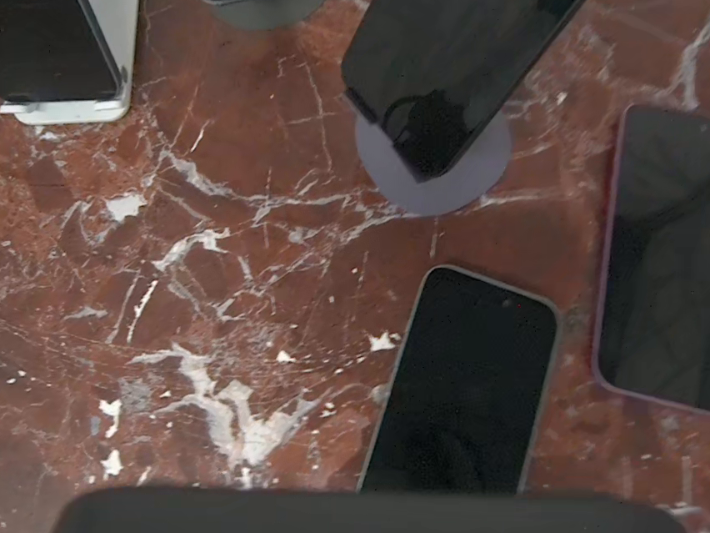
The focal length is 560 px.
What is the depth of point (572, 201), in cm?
30.7
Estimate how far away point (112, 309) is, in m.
0.296
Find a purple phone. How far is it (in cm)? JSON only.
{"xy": [677, 258], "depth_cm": 29.0}
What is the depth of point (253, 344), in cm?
28.9
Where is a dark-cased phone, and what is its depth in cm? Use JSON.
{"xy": [462, 389], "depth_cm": 27.3}
